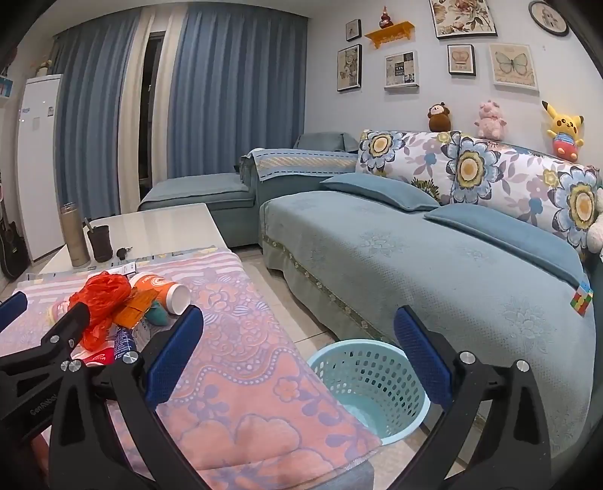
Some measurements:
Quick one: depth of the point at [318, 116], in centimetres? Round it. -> about 218 centimetres
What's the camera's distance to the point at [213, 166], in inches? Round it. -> about 86 inches
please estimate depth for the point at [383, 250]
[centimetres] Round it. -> about 59 centimetres
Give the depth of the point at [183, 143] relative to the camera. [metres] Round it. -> about 1.95 metres
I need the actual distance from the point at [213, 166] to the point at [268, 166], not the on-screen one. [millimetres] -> about 1277 millimetres
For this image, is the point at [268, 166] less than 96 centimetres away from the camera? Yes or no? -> no
